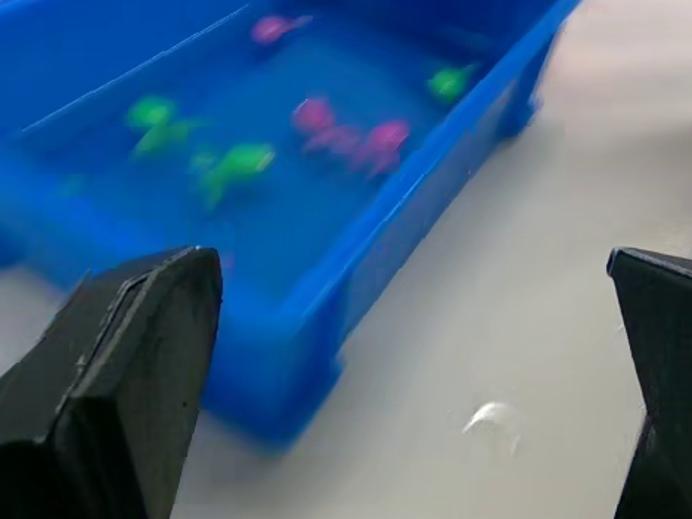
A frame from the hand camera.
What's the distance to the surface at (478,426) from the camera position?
around 226 mm
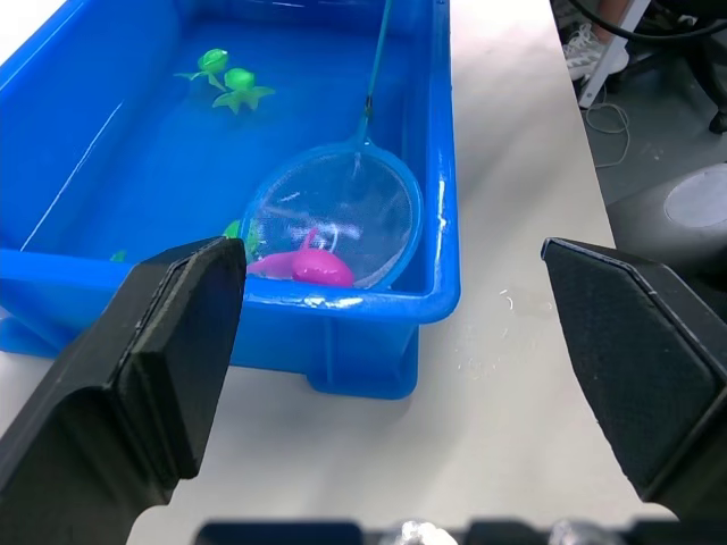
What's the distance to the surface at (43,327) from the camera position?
around 176 mm
